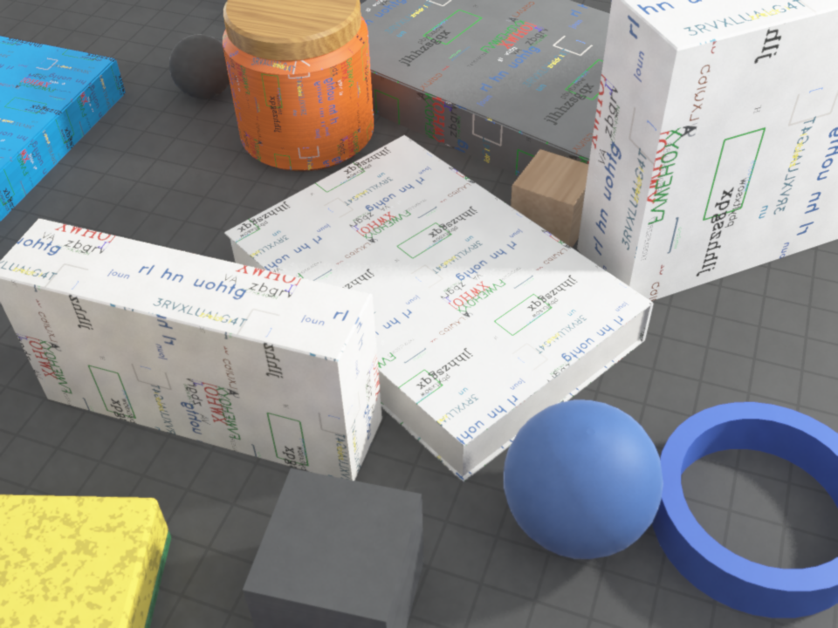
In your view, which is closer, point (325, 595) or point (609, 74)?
point (325, 595)

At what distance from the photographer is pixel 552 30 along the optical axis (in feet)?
2.144

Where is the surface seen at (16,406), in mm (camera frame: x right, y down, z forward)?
(-203, 46, 481)

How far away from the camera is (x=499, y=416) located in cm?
43.4

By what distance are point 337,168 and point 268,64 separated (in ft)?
0.279

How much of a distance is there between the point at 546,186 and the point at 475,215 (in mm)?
43

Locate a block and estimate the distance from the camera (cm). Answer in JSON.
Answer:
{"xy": [337, 556], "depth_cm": 36.0}

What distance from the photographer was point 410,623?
1.307ft

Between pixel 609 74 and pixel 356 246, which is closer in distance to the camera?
pixel 609 74

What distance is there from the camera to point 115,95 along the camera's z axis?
2.164 feet

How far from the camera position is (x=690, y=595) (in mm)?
405

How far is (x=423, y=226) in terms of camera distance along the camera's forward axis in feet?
1.719

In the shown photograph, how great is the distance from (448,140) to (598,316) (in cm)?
19.6

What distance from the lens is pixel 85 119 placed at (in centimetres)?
63.4

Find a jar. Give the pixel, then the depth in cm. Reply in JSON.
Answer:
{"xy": [299, 80], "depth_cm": 55.1}

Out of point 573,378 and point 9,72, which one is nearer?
point 573,378

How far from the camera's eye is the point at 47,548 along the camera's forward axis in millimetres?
391

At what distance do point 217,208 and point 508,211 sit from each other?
0.181 m

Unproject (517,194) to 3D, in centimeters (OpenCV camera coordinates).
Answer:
(5.5, -6.7, 53.8)
